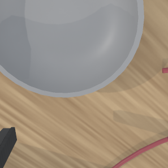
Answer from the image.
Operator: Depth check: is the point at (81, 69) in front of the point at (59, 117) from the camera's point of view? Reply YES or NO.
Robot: YES
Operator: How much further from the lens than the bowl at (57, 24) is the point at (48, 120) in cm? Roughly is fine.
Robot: approx. 3 cm
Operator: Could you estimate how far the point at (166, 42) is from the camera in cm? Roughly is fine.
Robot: approx. 16 cm
